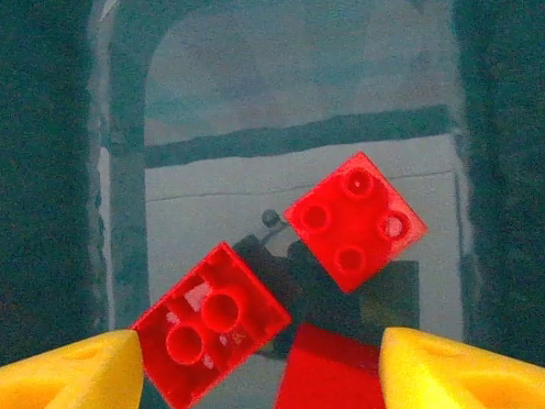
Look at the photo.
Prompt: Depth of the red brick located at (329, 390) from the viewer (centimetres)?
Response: The camera is separated from the red brick located at (329, 390) by 12.0 centimetres.

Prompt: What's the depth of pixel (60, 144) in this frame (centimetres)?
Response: The distance from the camera to pixel (60, 144) is 15.4 centimetres.

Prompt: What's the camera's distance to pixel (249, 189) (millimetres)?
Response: In camera coordinates, pixel (249, 189) has a depth of 157 millimetres.

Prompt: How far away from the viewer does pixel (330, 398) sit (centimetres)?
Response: In this image, the depth of pixel (330, 398) is roughly 11.9 centimetres.

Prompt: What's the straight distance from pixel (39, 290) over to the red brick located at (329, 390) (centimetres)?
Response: The distance from pixel (39, 290) to the red brick located at (329, 390) is 9.8 centimetres.

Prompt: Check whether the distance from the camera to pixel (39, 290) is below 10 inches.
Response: Yes

